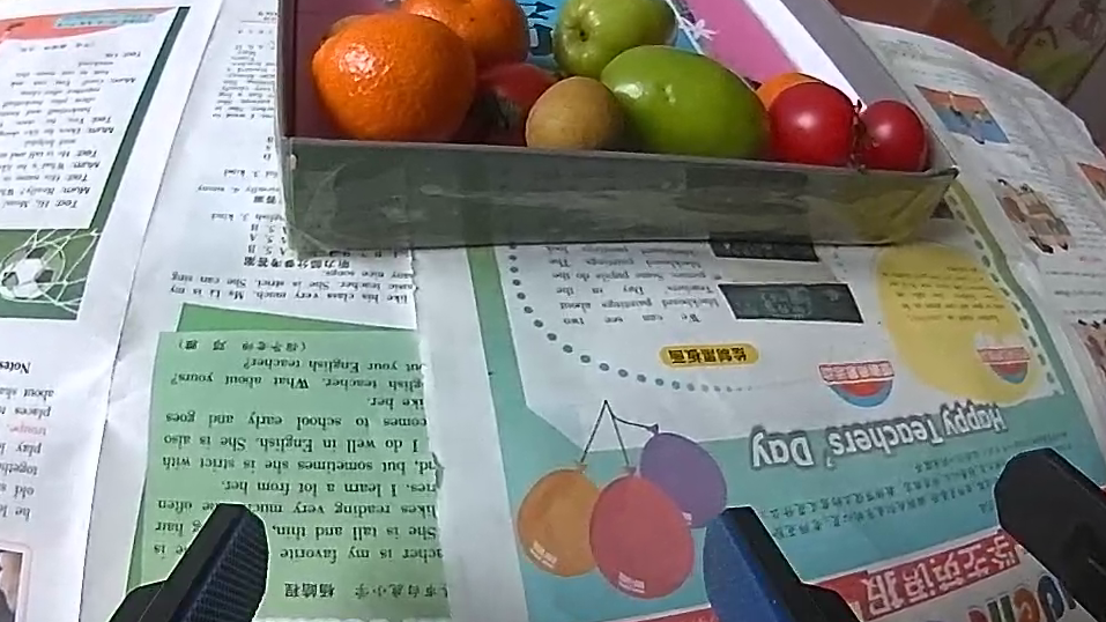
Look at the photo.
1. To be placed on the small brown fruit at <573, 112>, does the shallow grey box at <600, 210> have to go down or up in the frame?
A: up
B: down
A: up
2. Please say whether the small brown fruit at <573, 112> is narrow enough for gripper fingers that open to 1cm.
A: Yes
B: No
B: No
